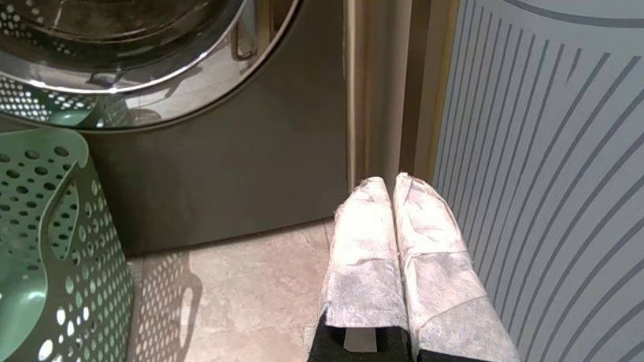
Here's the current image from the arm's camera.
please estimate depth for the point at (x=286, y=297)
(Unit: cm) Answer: 84.6
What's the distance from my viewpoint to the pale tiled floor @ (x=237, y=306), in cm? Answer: 83.7
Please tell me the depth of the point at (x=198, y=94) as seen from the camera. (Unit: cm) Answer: 69.3
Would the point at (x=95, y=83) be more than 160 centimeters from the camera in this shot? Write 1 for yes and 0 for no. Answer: 0
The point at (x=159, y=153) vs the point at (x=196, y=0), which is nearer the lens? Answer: point at (x=196, y=0)
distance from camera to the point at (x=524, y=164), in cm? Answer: 24.6
